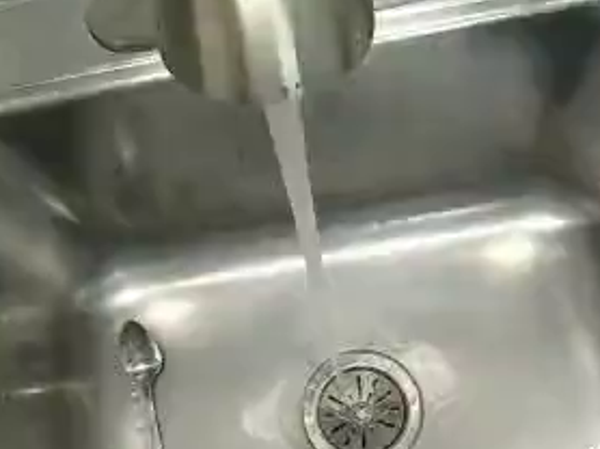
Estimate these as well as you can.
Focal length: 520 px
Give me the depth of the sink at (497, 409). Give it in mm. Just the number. 439
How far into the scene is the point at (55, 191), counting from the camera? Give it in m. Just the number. 0.417
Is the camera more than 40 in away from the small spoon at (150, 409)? Nope.
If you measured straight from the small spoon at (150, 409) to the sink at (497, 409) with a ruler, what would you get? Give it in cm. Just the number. 32.7
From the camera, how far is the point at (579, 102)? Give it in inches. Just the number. 16.1
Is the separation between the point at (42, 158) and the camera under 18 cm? Nope.
